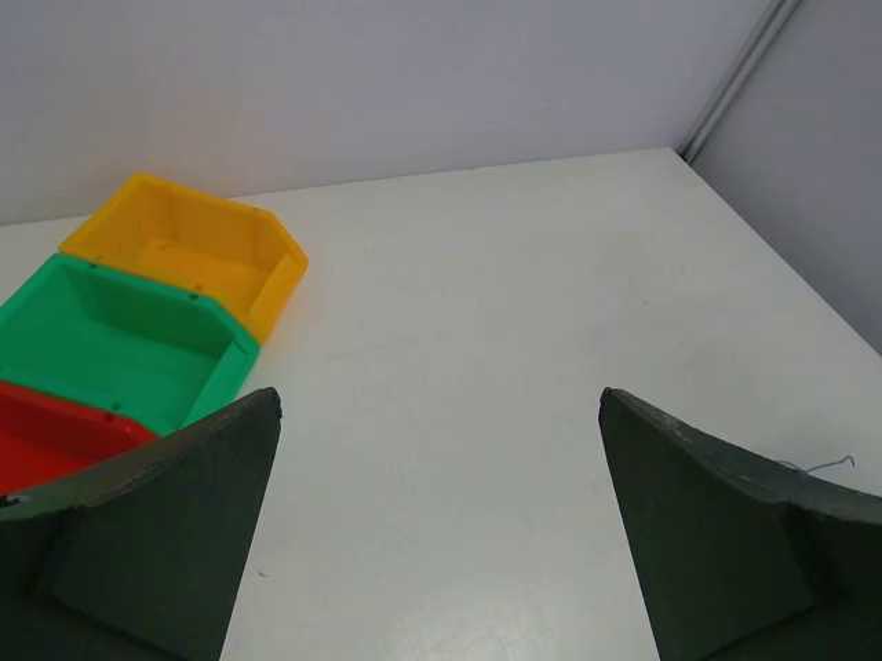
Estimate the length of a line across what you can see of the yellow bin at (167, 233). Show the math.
Physical span ≈ 19.1 cm
Edge pixels: (105, 205), (292, 290)
Span in the image = √((292 - 105)² + (290 - 205)²) = 205 px
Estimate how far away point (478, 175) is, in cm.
77.7
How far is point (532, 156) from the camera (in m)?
0.817
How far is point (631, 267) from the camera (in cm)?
72.4
